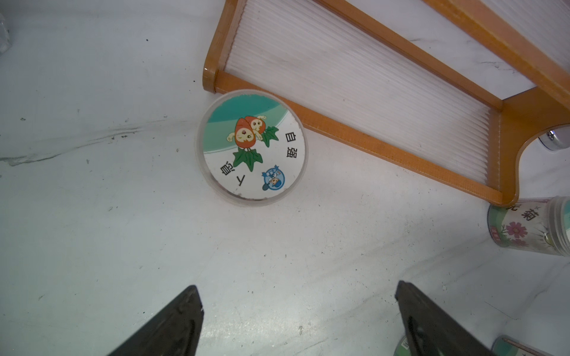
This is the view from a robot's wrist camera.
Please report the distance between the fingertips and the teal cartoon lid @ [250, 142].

4 inches.

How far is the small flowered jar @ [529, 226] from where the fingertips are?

16 inches.

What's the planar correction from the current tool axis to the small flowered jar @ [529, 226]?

Right: 14 inches, then down: 4 inches.

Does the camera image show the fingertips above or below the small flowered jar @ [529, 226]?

Below.

